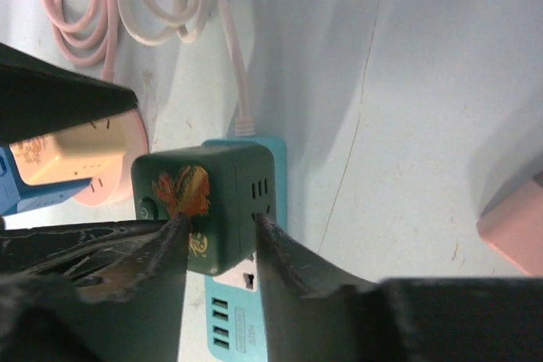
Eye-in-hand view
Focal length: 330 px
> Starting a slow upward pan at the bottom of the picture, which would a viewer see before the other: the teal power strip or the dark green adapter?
The teal power strip
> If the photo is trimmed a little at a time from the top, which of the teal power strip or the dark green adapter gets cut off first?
The dark green adapter
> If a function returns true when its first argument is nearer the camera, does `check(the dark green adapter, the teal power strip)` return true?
Yes
